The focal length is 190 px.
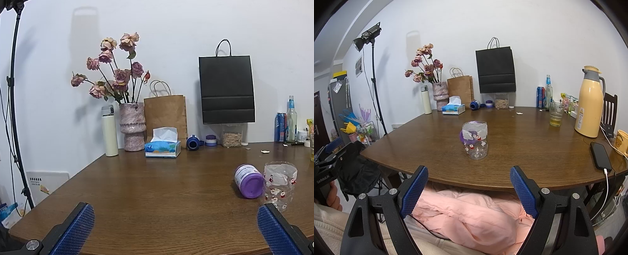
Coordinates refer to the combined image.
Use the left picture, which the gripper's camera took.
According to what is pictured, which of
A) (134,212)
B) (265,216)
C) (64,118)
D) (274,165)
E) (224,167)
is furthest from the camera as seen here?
(64,118)

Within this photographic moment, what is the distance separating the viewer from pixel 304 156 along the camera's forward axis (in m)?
0.644

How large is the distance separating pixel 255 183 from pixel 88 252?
363 mm

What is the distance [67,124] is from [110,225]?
36.57 inches

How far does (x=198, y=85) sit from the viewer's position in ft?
3.237

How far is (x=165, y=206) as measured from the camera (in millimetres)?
399

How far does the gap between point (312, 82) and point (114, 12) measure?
1271mm

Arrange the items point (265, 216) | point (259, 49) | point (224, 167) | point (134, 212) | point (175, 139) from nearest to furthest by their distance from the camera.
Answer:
point (265, 216), point (134, 212), point (224, 167), point (175, 139), point (259, 49)

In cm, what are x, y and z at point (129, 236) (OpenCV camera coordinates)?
(-5.3, 19.0, 29.9)

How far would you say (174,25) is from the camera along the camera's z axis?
961mm

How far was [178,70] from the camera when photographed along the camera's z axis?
991mm

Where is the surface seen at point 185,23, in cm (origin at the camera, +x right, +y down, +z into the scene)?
(14.3, -58.1, 95.2)

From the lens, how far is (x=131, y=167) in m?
0.698

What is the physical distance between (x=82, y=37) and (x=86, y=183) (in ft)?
2.963

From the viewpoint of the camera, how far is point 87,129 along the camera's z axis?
1097 mm

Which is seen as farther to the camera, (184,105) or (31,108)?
(31,108)

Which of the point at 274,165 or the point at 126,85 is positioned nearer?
the point at 274,165

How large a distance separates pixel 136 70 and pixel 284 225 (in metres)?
0.839

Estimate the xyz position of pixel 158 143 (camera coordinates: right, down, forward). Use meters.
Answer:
(0.005, 0.067, 0.814)

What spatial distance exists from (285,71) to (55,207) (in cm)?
123.3

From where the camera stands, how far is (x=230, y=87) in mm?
845

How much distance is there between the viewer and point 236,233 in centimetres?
27.6
